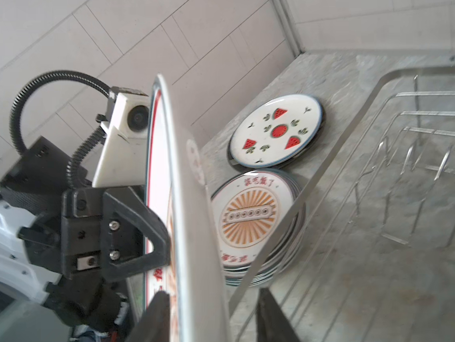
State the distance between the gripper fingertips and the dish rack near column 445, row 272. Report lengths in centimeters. 32.9 cm.
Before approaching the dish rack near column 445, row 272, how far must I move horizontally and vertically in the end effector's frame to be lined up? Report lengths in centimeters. Right 25.9 cm; down 14.9 cm.
